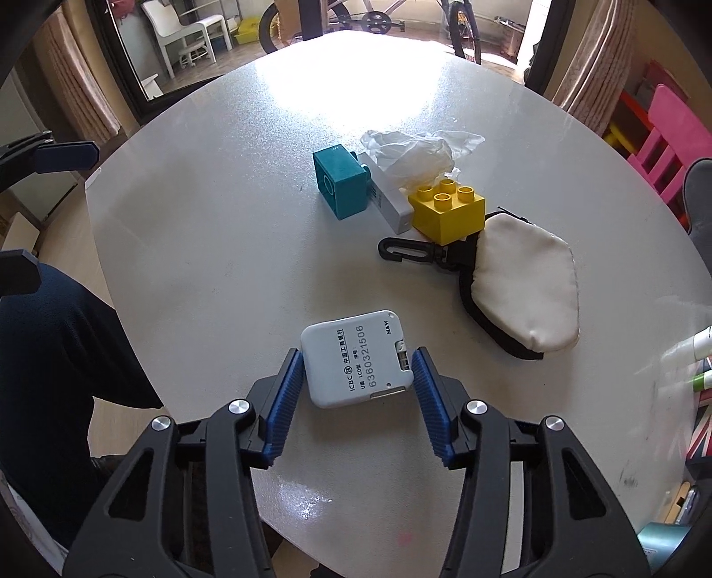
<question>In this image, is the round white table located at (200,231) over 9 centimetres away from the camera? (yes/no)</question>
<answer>Yes</answer>
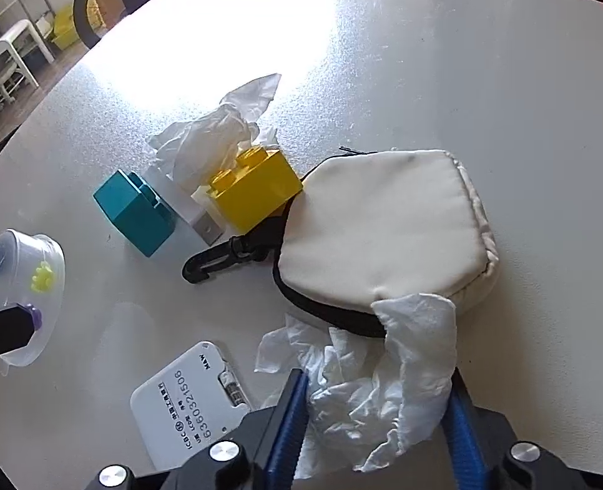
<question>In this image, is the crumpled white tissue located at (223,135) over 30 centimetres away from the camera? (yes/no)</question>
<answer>No</answer>
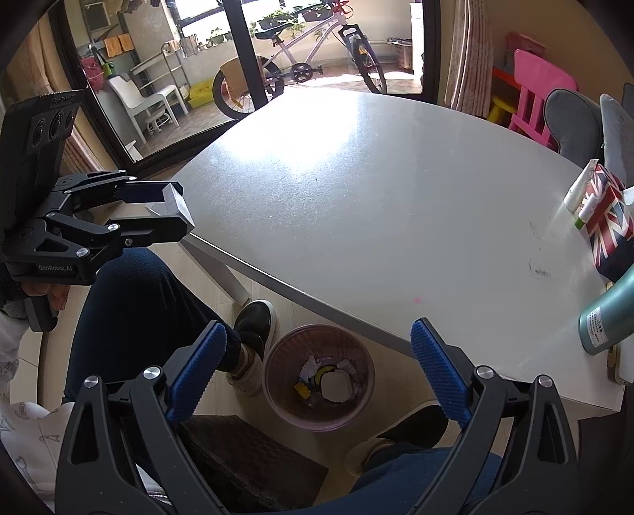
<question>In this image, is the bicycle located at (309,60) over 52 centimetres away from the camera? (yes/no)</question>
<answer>Yes</answer>
